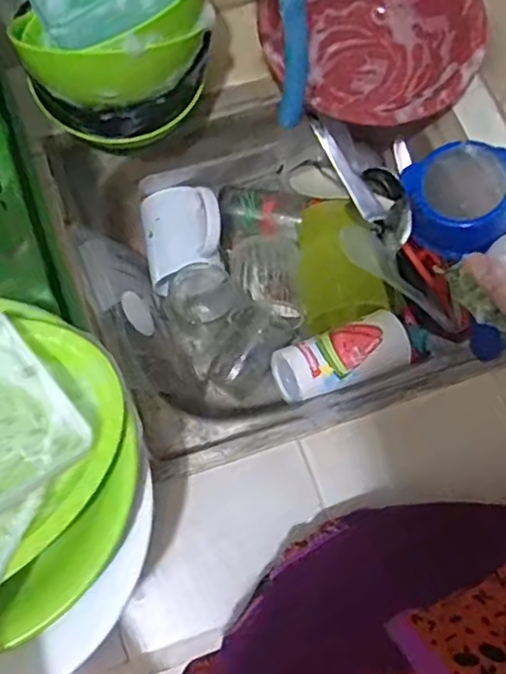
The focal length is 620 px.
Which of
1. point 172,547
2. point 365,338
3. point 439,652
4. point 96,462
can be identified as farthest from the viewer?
point 365,338

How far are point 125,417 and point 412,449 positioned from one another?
292 millimetres

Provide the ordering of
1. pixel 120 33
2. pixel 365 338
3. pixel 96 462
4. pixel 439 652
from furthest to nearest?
pixel 365 338 > pixel 120 33 > pixel 96 462 > pixel 439 652

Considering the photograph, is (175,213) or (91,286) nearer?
(91,286)

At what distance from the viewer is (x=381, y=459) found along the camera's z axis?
572mm

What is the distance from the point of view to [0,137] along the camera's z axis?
1.787 feet

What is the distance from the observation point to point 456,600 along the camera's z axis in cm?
33.0

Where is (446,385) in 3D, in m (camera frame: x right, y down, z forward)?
(0.186, 0.047, 0.601)

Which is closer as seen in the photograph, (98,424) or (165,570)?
(98,424)

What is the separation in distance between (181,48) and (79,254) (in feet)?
0.694

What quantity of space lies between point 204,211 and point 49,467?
0.352 m

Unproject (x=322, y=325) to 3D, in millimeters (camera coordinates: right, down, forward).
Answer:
(76, -12, 677)

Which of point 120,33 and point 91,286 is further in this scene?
point 91,286

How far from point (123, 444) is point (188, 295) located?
293mm

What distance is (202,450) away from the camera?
0.574m

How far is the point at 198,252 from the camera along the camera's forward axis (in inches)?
25.34

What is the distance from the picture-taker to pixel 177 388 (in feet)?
2.262

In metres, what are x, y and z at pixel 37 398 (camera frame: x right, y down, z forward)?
(-0.139, 0.040, 0.396)

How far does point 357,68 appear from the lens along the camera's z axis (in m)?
0.702

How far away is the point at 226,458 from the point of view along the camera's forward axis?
1.877ft

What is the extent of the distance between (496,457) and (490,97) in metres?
0.387

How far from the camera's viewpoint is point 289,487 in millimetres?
567

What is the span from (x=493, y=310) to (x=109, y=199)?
0.421 meters
